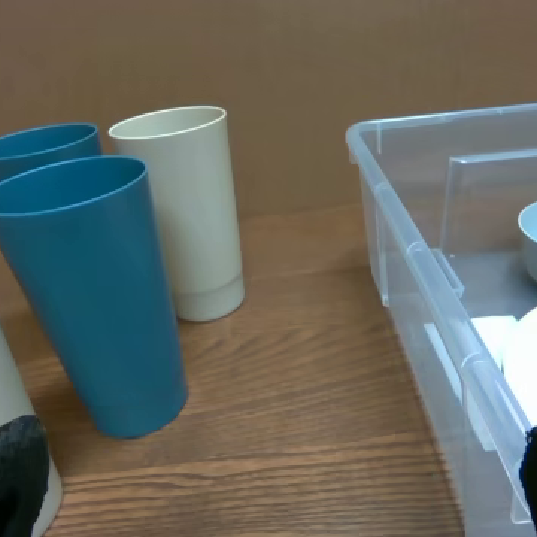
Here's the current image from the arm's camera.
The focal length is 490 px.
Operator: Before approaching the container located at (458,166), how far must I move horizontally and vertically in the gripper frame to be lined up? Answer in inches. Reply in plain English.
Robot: To center the container located at (458,166) on the tool axis, the gripper moves 6.0 in to the right and 1.4 in down.
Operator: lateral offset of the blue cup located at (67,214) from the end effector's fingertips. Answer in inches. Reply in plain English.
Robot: The horizontal offset in the image from the tool tip to the blue cup located at (67,214) is 4.1 in to the left.
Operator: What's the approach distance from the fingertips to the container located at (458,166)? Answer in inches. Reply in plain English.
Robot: The fingertips would draw level with the container located at (458,166) after a forward move of 14.3 in.
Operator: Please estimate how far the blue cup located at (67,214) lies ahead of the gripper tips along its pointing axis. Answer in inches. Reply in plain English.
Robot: Measured along the approach axis, the fingertips are short of the blue cup located at (67,214) by 5.8 in.
